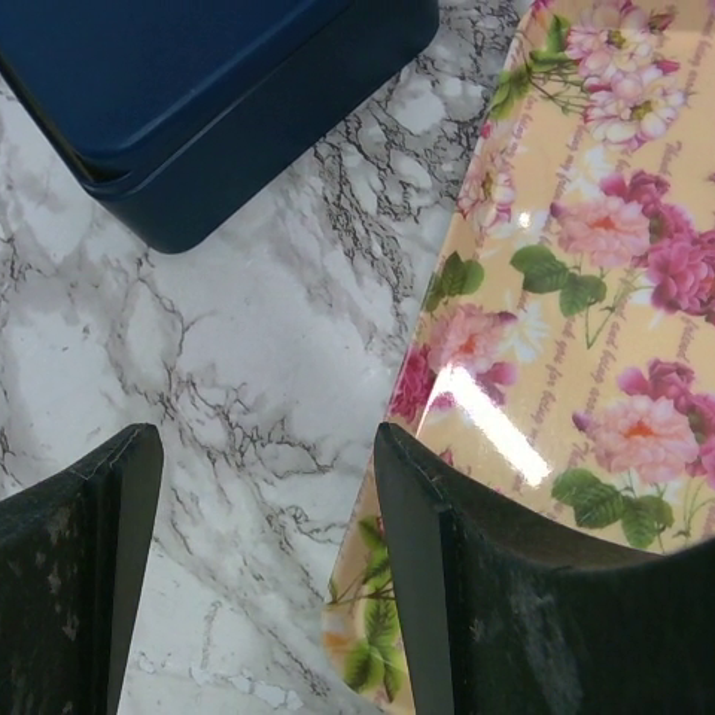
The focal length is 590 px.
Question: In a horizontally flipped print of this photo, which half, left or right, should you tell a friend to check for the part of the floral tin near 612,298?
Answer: left

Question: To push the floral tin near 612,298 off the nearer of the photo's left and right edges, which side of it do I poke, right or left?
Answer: left

